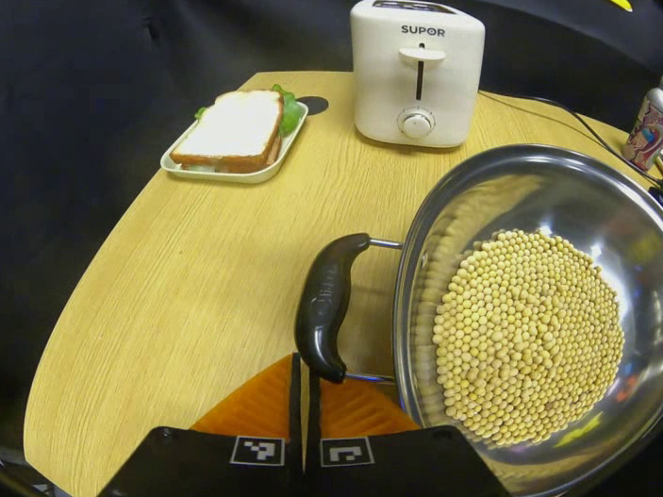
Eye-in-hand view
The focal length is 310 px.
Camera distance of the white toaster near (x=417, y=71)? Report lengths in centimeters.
19.8 centimeters.
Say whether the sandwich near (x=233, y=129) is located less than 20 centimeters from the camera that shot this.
No.
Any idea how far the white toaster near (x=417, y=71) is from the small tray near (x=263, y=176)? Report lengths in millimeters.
167 millimeters.
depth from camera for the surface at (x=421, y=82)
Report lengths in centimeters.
20.7 centimeters.
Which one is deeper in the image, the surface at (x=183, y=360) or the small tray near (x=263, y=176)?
The small tray near (x=263, y=176).
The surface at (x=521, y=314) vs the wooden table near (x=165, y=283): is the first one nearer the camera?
Yes.
